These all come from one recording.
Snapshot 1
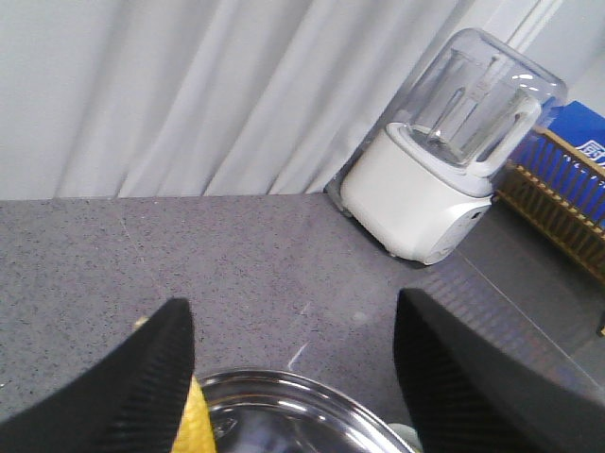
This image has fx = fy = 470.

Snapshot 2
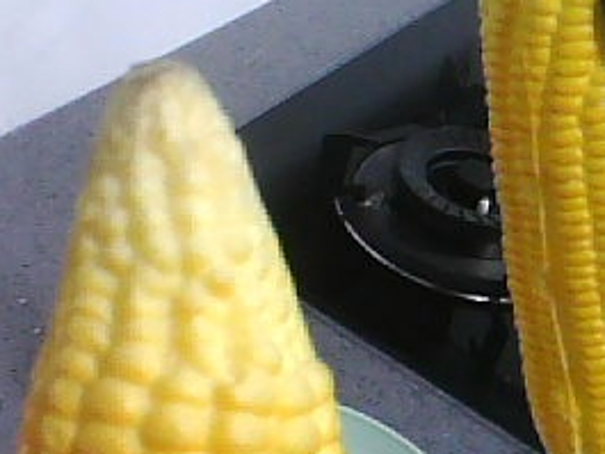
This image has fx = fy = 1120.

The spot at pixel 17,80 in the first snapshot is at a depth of 15.5 inches.
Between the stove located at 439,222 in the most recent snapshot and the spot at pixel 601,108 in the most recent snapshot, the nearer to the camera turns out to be the spot at pixel 601,108 in the most recent snapshot.
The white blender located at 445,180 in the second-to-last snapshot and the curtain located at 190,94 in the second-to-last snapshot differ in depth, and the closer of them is the curtain.
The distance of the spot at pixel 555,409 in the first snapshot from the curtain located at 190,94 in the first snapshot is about 20.0 inches.
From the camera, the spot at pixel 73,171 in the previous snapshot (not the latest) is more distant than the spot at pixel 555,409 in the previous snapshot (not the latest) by 16.9 inches.
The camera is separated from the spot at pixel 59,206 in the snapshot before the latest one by 19.8 inches.
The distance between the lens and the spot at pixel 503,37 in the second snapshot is 11.1 inches.
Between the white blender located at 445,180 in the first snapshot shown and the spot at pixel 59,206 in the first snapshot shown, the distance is 20.5 inches.
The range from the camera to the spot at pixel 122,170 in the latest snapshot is 4.6 inches.
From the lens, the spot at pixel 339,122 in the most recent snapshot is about 32.2 inches away.
